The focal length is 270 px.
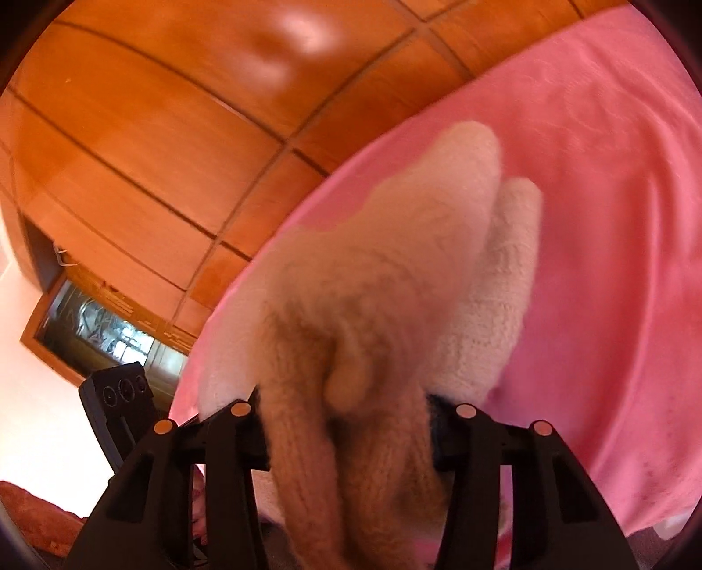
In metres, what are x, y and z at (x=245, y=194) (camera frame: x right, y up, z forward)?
(-0.269, 0.252, 0.630)

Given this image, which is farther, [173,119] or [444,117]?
[173,119]

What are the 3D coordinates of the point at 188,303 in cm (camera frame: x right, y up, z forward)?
(-67.1, -4.6, 97.8)

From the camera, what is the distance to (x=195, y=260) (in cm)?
83.5

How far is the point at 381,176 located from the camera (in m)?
0.381

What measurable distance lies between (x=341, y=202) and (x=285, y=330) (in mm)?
385

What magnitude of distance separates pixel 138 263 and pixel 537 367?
1177mm

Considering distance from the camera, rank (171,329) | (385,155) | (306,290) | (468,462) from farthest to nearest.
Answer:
(171,329) → (385,155) → (306,290) → (468,462)

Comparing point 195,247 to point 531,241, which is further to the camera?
point 195,247

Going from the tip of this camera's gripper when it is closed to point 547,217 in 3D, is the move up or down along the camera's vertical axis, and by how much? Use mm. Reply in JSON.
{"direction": "up", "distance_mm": 88}

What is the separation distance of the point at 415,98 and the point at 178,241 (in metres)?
0.812

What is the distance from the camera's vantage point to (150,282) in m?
0.901

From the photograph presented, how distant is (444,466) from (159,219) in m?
0.940

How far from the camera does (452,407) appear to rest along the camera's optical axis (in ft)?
0.278

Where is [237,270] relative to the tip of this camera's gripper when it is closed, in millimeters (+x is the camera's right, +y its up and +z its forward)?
(-384, 112, 732)

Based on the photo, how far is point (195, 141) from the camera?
19.69 inches

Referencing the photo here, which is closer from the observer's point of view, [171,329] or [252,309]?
[252,309]

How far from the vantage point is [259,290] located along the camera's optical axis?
0.397 feet

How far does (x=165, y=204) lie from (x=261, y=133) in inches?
15.62

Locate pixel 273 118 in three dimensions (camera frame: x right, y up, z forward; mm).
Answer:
(-163, 370, 471)

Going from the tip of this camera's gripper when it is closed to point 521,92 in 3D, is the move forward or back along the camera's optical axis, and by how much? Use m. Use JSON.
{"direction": "forward", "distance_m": 0.084}

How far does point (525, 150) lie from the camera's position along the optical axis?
0.181 metres

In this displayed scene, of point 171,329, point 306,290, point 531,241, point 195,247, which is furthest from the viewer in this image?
point 171,329

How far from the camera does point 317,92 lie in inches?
16.72

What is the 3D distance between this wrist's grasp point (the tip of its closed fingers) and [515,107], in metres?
0.326

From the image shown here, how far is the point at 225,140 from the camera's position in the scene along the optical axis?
1.663 feet

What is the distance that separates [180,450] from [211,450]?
15mm
